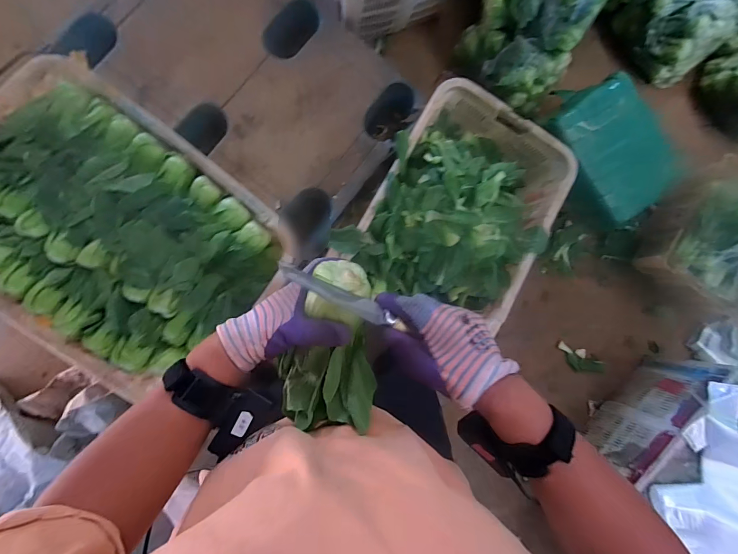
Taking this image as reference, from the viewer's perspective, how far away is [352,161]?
44.44 inches

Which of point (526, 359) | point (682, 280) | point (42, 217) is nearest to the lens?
point (42, 217)

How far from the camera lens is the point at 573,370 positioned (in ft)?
4.52

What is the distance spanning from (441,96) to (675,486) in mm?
1327

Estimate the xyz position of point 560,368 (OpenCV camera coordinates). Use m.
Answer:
(0.738, 0.354, 1.369)

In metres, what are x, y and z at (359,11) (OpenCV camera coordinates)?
(-0.029, -0.845, 1.130)

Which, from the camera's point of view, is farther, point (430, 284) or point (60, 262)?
point (430, 284)

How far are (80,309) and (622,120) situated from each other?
151.6cm

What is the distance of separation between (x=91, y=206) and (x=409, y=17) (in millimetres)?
1195

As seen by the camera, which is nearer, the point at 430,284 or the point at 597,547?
the point at 597,547

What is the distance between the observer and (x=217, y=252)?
30.00 inches

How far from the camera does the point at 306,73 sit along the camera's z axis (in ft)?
3.77

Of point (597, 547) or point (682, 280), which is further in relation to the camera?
point (682, 280)

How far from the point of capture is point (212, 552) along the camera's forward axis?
18.6 centimetres

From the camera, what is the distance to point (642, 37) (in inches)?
50.37

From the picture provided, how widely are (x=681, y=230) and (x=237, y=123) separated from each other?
1462 mm

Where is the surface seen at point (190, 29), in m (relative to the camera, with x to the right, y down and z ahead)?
(-0.554, -0.768, 1.104)

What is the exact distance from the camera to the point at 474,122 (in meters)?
1.10

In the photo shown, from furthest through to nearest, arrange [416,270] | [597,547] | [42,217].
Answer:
[416,270], [42,217], [597,547]

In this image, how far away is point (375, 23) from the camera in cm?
123.0

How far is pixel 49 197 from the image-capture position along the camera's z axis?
0.72m

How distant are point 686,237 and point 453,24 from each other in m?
1.09

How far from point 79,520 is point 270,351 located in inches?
6.99
